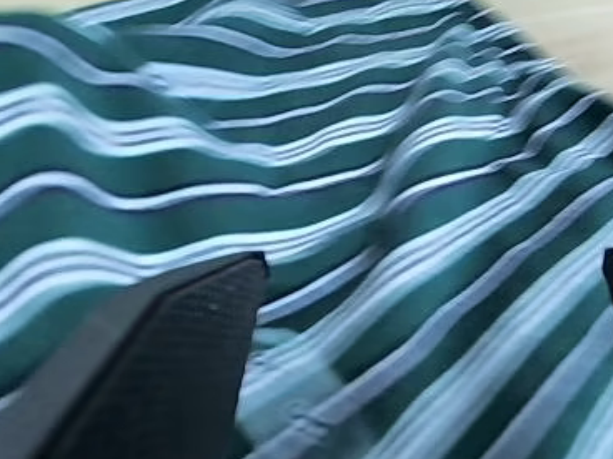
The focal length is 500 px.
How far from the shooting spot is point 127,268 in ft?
0.488

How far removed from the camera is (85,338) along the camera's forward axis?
0.066 metres

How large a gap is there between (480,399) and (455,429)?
0.036 feet

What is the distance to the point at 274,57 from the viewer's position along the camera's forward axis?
8.11 inches

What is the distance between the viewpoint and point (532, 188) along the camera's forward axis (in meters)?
0.183

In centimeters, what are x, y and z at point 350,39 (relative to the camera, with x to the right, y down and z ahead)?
(2.0, -8.4, 22.4)

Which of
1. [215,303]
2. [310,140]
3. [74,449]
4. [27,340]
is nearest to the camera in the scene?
[74,449]

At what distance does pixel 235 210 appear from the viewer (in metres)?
0.158

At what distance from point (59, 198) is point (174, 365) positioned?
10.0 centimetres

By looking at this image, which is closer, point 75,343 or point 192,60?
point 75,343

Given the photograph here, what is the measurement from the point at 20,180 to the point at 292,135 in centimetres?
8.0

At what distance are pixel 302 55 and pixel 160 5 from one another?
5.4 centimetres

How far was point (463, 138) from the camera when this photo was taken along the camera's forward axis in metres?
0.188

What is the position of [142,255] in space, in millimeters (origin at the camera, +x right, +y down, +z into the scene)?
(-45, 7, 151)

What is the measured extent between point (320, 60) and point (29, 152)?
0.109 metres

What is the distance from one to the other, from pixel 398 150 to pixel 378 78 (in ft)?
0.144

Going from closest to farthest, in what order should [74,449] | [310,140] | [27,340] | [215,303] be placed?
[74,449] < [215,303] < [27,340] < [310,140]

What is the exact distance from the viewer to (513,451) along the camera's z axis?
4.99 inches

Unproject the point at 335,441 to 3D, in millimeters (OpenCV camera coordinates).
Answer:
(7, 54, 126)

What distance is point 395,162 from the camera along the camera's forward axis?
0.586 ft

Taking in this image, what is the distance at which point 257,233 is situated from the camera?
0.508 feet

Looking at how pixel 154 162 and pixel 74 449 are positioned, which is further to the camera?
pixel 154 162

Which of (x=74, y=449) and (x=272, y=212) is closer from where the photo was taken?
(x=74, y=449)
